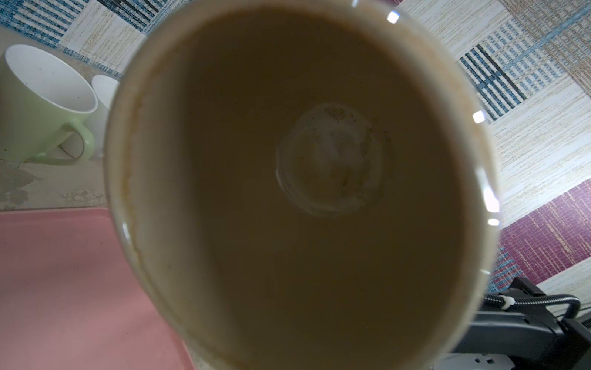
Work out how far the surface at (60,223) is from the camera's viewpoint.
27.8 cm
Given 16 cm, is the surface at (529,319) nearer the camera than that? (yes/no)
No
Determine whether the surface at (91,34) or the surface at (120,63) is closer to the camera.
The surface at (91,34)
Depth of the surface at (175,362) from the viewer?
30.7 cm
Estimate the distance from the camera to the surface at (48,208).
27.9 cm
